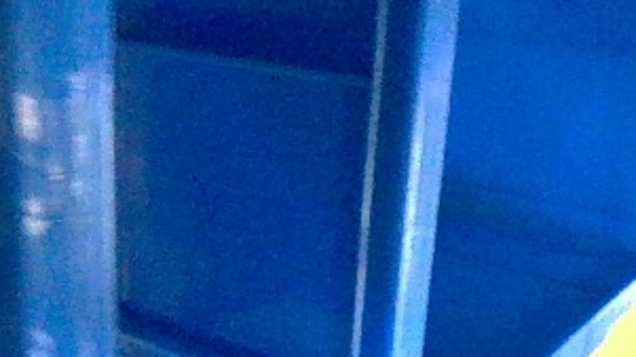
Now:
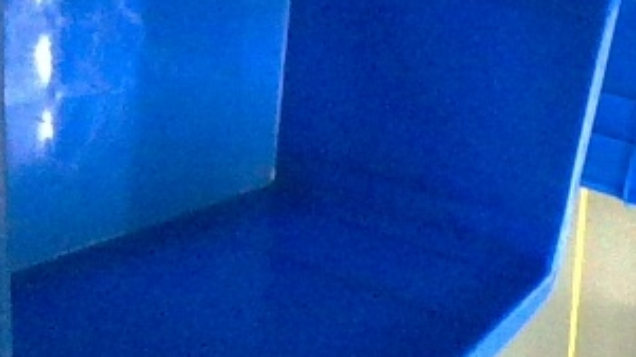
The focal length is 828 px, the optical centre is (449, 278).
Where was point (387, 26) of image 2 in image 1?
[518, 75]
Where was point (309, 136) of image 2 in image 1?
[455, 163]
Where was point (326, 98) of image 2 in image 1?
[469, 133]
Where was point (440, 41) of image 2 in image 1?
[560, 84]
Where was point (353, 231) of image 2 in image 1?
[495, 234]
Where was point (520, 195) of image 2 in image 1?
[627, 201]
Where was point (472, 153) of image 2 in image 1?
[587, 169]
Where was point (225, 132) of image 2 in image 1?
hidden
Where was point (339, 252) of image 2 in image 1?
[488, 247]
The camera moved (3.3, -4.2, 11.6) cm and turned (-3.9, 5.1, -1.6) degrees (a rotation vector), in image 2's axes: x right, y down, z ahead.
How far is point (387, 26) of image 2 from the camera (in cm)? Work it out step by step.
In image 1: (518, 75)
Lens distortion: small
Corrected for the turn = (518, 75) rotated by (3.9, -5.1, 1.6) degrees = (451, 16)
Shift in x = 451 - 387 = 64 px
Pixels from centre = 451 - 449 = 2 px
Depth = (focal length × move right - pixels from centre × move ahead) / shift = (828 × 3.3 - 2 × 11.6) / 64 = (2732.4 - 23.2) / 64 = 2709.2 / 64 = 42.3 cm
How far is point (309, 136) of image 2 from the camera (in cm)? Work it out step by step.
In image 1: (455, 163)
Lens distortion: small
Corrected for the turn = (455, 163) rotated by (3.9, -5.1, 1.6) degrees = (385, 104)
Shift in x = 385 - 309 = 76 px
Pixels from centre = 385 - 449 = -64 px
Depth = (focal length × move right - pixels from centre × move ahead) / shift = (828 × 3.3 - (-64) × 11.6) / 76 = (2732.4 - (-742.4)) / 76 = 3474.8 / 76 = 45.7 cm
